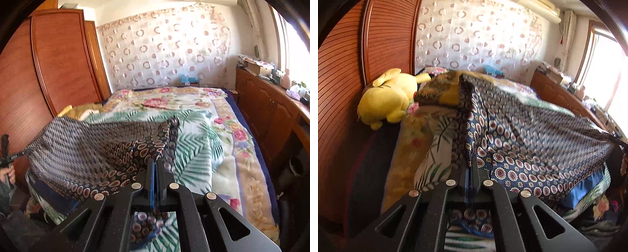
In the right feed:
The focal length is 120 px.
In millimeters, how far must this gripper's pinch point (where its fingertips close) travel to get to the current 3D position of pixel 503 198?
74

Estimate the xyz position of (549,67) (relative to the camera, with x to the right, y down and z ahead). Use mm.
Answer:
(1312, -1037, 1443)

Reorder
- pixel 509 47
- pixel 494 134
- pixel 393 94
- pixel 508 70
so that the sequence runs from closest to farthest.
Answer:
pixel 494 134 < pixel 393 94 < pixel 509 47 < pixel 508 70

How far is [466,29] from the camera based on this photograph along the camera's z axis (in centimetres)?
136.0

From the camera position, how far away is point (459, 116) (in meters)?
0.225

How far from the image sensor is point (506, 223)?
0.043 m

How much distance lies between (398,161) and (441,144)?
308 mm

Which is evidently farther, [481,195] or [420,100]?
[420,100]

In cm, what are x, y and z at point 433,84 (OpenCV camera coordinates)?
(-9.3, -11.9, 28.3)

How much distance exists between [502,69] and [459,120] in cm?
202.3

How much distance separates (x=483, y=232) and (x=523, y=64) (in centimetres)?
229.8

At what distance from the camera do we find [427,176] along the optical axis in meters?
0.154

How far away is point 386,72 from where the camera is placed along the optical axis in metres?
0.443

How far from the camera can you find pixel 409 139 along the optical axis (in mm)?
458

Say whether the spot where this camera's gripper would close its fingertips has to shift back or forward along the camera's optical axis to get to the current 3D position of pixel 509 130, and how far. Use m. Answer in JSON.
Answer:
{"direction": "forward", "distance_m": 0.073}

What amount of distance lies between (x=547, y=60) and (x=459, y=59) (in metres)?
1.662

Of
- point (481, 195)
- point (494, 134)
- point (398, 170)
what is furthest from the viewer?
point (398, 170)

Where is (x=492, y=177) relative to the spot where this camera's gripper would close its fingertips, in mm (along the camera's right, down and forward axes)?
(26, 19, -3)

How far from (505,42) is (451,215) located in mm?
2171

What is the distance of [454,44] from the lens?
153.7cm

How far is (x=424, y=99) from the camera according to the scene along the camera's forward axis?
0.231 m

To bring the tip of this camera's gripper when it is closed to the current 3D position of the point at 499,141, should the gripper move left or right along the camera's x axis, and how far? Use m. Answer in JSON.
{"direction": "right", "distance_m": 0.045}

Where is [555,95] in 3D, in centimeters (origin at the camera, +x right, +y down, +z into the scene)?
(128.6, -52.9, 142.3)

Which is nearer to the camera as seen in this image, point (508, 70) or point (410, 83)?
point (410, 83)

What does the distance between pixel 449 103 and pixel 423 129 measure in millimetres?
330

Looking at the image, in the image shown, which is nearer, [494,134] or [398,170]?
[494,134]

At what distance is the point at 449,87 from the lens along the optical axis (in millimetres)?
267
